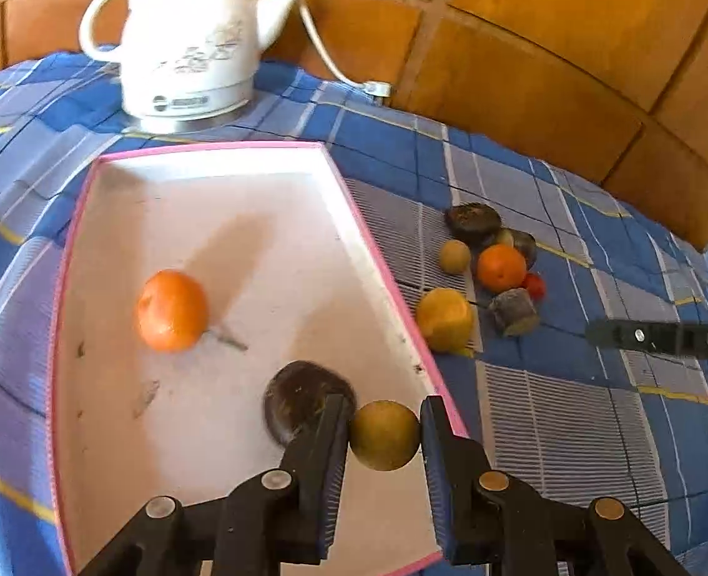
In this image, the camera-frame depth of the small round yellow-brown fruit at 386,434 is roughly 3.9 in.
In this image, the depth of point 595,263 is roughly 15.1 in.
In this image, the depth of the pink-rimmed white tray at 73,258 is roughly 7.4 in.
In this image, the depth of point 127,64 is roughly 11.1 in.
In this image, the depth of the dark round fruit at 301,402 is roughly 6.5 in.
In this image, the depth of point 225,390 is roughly 7.4 in.
